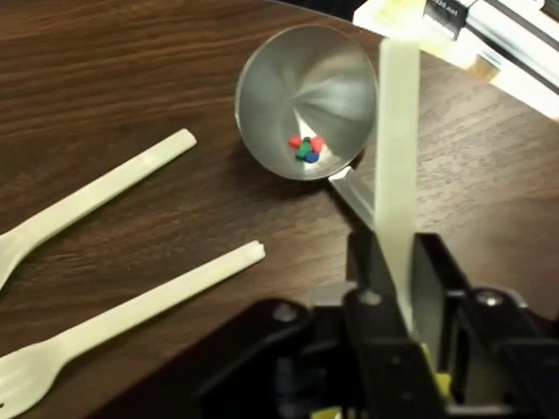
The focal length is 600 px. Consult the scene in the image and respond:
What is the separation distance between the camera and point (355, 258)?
0.512 feet

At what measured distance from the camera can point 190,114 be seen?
294mm

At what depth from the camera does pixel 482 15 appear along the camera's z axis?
0.464 m

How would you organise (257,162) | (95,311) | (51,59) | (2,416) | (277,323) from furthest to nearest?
1. (51,59)
2. (257,162)
3. (95,311)
4. (2,416)
5. (277,323)

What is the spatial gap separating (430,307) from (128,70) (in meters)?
0.217

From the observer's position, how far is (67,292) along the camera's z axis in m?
0.258

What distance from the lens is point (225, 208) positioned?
0.894ft

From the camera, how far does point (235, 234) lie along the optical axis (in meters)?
0.267

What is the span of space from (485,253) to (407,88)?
0.122 m

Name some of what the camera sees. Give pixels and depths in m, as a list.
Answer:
- cream-coloured plastic spoon [396, 151]: 0.165 m
- polished metal ladle [320, 73]: 0.262 m

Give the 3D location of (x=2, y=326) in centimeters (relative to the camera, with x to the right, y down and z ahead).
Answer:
(-11.5, 4.9, 25.3)

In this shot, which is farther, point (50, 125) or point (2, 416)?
point (50, 125)

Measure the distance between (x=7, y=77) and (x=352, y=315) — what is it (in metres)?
0.255

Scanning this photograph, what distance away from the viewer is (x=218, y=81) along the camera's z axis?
302 mm

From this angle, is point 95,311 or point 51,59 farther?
point 51,59

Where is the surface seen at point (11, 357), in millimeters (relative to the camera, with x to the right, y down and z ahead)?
(-107, 60, 243)

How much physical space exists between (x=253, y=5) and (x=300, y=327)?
0.802ft

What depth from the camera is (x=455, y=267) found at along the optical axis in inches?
5.73
